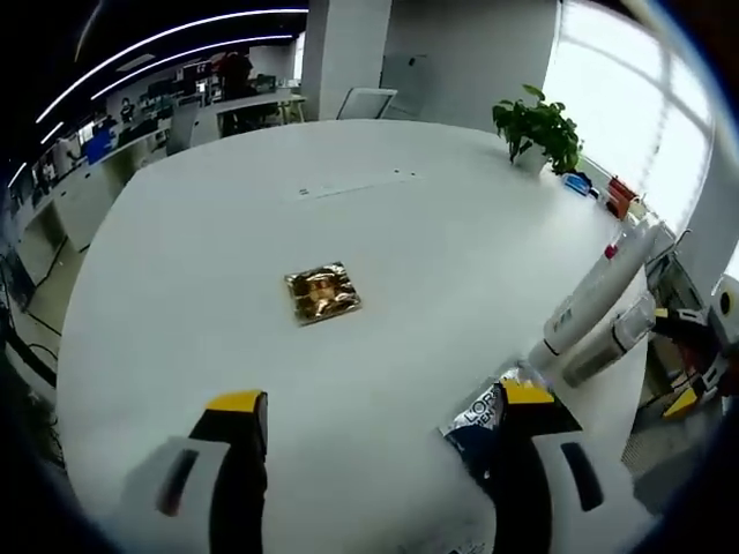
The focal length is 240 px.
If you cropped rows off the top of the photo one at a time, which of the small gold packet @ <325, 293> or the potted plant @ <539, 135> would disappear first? the potted plant
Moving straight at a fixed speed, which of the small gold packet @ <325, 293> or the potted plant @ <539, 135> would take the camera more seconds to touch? the potted plant
